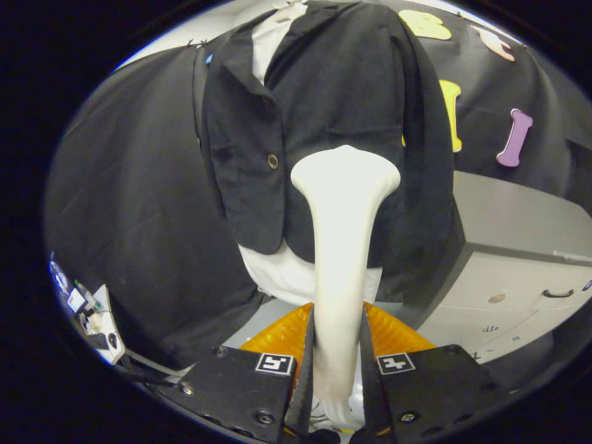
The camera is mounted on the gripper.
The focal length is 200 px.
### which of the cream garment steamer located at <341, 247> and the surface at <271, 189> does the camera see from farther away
The surface at <271, 189>

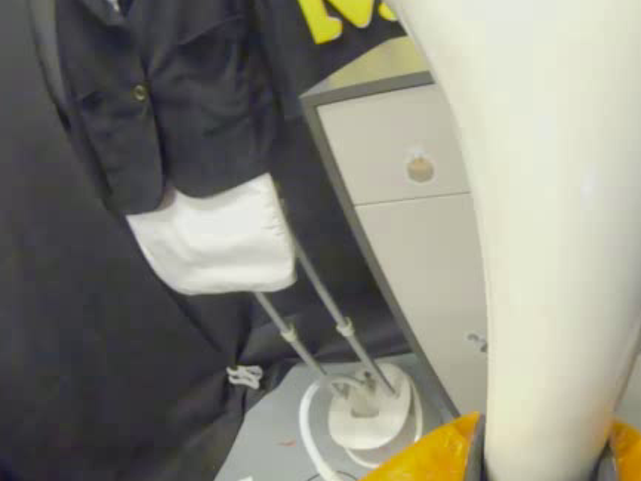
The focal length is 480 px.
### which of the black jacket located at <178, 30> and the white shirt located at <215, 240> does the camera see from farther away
The white shirt

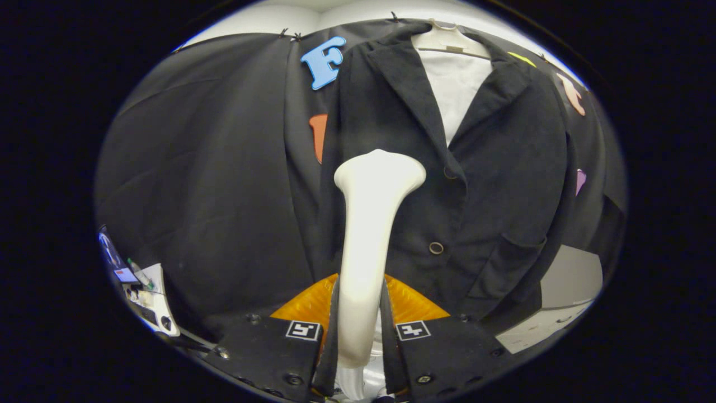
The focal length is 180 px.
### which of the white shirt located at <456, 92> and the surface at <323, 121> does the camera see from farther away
The surface at <323, 121>

